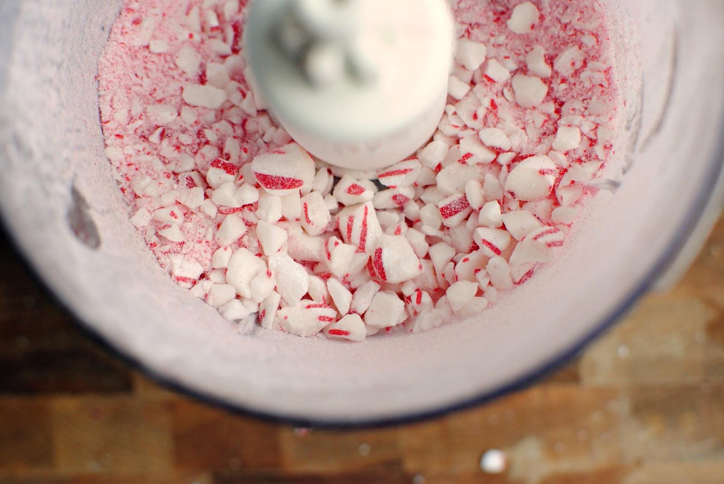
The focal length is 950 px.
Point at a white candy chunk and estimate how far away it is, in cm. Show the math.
Pixel: (284, 170)
Edge pixels: (253, 172), (313, 168)
Apparent span = sqrt((313 - 253)**2 + (172 - 168)**2) = 60 px
True span ~ 1.2 cm
Distance from the camera = focal length * true span / apparent span = 950 * 1.2 / 60 = 19.0 cm
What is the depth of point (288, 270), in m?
0.190
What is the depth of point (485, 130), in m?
0.190
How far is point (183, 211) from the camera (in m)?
0.192
